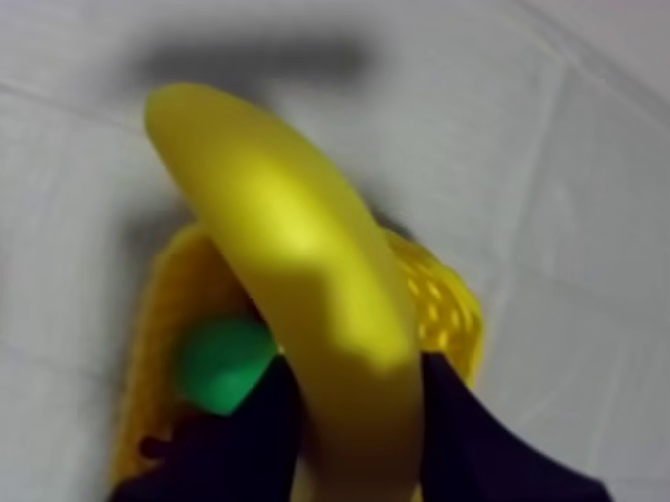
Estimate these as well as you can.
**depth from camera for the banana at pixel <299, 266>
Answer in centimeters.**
9.8 centimetres

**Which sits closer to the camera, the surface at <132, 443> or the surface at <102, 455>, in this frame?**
the surface at <132, 443>

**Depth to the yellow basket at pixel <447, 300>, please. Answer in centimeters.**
28.8 centimetres

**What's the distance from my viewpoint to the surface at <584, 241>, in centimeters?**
41.5 centimetres

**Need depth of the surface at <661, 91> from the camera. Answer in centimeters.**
41.4 centimetres

